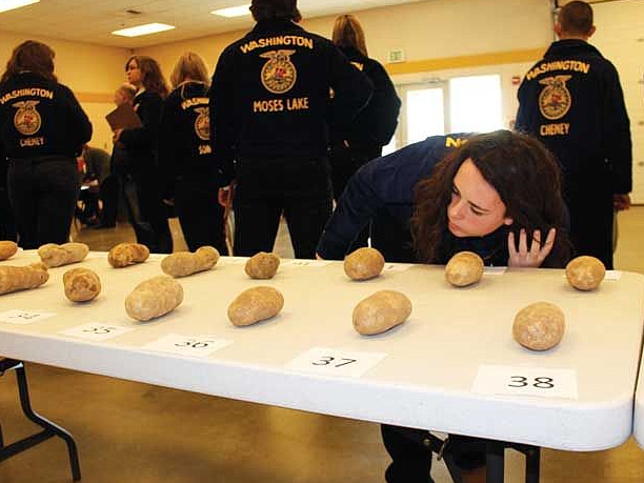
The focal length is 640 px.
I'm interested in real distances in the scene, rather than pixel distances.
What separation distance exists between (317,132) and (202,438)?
1.06m

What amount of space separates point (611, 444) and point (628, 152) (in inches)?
84.3

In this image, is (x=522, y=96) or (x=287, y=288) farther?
(x=522, y=96)

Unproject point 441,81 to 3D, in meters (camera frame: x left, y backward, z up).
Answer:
(-1.54, -8.29, 2.06)

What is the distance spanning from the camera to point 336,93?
2.25m

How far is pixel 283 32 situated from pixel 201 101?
33.1 inches

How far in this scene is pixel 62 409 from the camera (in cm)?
218

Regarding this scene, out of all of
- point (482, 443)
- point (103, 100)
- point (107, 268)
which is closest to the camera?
point (482, 443)

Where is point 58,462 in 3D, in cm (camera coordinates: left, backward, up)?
(74, -182, -62)

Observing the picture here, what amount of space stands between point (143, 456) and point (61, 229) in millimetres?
1294

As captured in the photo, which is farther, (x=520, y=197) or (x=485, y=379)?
(x=520, y=197)

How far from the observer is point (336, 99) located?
7.39 ft

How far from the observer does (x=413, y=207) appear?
1620mm

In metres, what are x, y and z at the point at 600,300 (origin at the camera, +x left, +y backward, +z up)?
(-0.42, -0.97, -0.09)

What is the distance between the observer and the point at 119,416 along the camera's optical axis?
211cm

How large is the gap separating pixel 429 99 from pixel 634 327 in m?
8.02

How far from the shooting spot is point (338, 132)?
286cm

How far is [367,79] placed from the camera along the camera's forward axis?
2.31 m

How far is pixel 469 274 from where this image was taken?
110 centimetres

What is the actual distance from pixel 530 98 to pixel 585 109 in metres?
0.21

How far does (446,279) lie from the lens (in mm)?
1140

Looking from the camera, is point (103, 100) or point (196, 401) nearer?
point (196, 401)

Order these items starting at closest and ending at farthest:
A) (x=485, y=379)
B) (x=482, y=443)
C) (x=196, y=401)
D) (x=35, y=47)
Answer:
(x=485, y=379) → (x=482, y=443) → (x=196, y=401) → (x=35, y=47)
